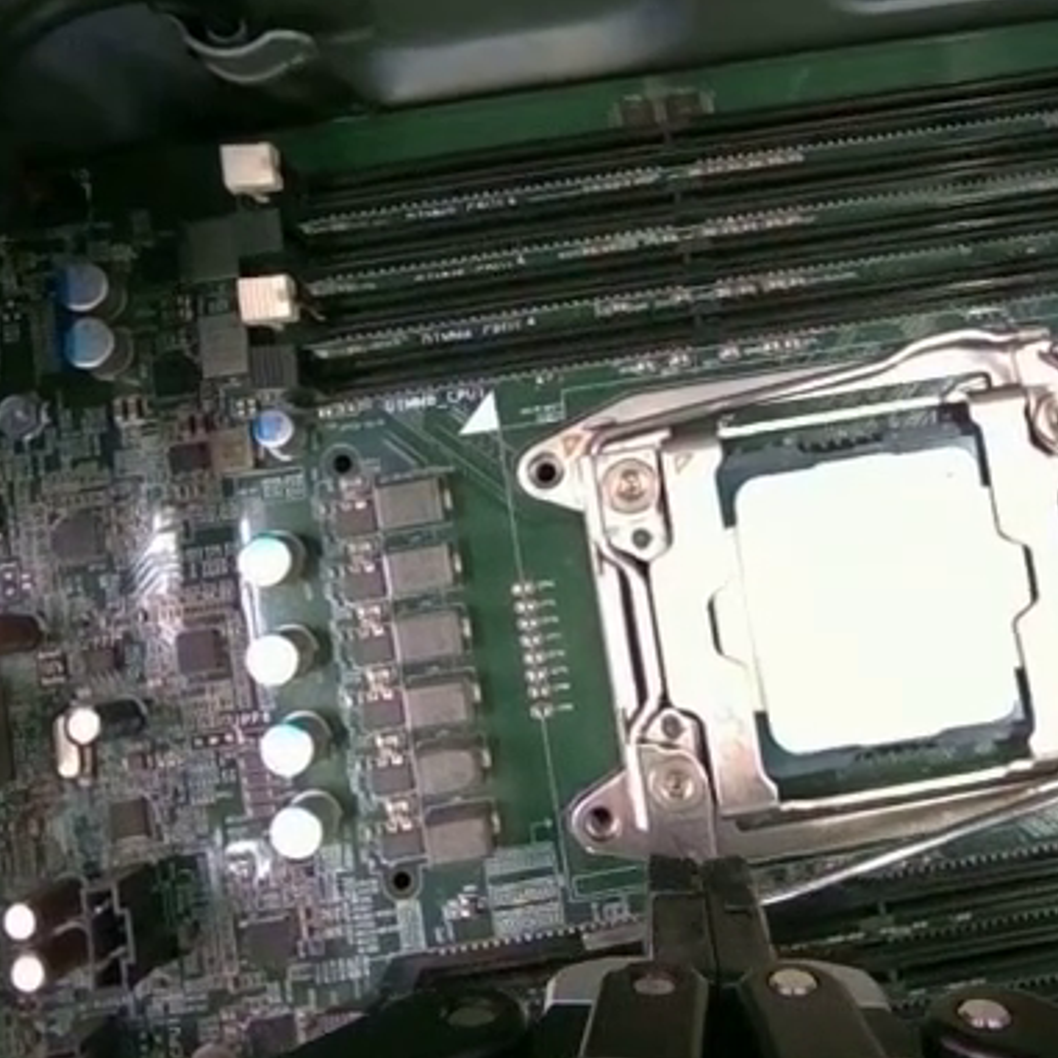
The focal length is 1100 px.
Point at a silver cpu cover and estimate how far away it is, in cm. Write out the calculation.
Pixel: (862, 559)
Edge pixels: (813, 371), (900, 838)
Span in the image = √((900 − 813)² + (838 − 371)²) = 475 px
Actual span ≈ 7.5 cm
Distance = focal length × actual span ÷ span in the image = 1100 × 7.5 ÷ 475 = 17.4 cm
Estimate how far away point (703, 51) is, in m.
0.183
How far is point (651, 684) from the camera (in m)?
0.170
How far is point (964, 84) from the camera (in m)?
0.181
